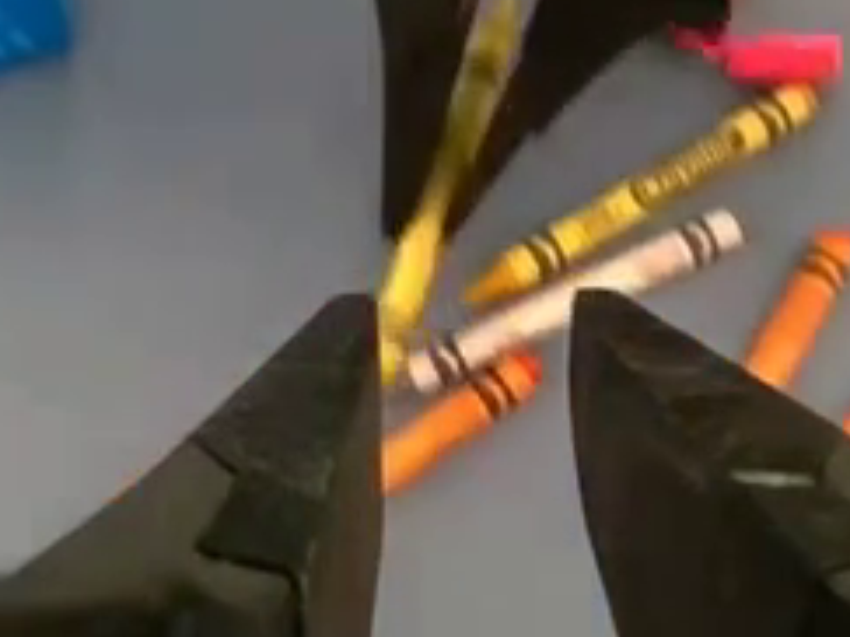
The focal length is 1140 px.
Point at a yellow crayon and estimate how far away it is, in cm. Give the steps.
Position in the image: (753, 127)
Edges: (467, 300), (812, 92)
Apparent size = sqrt((812 - 467)^2 + (300 - 92)^2) = 403 px
Real size: about 9.1 cm
Distance from the camera = focal length * real size / apparent size = 1140 * 9.1 / 403 = 25.7 cm
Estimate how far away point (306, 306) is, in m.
0.25
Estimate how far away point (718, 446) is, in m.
0.07
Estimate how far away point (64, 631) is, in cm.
3.5
